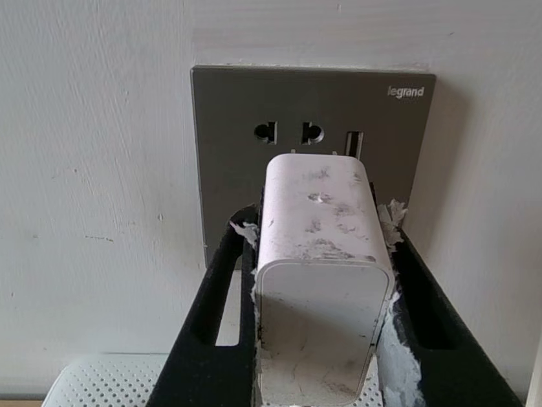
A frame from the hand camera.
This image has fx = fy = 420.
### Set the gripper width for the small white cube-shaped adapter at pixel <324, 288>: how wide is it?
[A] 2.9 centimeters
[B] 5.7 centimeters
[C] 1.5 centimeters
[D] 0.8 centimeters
A

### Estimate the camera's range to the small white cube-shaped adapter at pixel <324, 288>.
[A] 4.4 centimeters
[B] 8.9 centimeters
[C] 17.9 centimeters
B

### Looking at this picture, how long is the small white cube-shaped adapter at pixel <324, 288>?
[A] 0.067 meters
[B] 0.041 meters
A

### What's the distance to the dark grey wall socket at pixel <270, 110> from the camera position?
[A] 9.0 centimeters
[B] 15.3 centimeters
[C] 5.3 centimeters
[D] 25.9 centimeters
B

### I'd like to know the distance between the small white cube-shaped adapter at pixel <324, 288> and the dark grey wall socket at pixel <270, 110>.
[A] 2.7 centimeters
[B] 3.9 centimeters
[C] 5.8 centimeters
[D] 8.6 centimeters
D

